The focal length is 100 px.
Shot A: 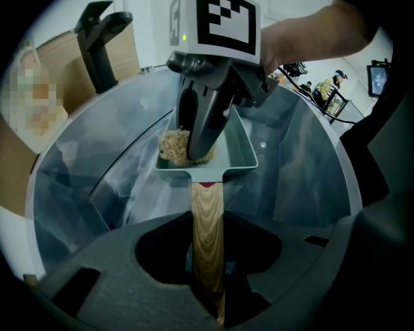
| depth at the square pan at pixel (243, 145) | 0.183 m |
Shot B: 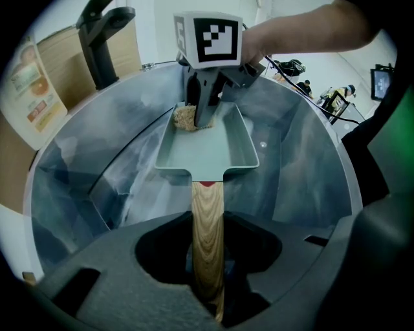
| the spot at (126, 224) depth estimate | 0.117 m |
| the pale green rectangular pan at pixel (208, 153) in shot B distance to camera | 0.188 m |
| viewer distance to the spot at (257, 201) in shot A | 0.144 m |
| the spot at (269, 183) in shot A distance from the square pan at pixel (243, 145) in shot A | 0.087 m |
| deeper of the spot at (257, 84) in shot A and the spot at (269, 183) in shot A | The spot at (269, 183) in shot A |
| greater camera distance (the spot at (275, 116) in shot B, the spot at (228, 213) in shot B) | The spot at (275, 116) in shot B |
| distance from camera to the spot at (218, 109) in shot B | 0.238 m |
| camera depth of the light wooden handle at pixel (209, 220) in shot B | 0.095 m |
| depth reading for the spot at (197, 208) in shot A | 0.104 m |
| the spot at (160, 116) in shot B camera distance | 0.261 m |
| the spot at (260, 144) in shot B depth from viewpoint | 0.209 m |
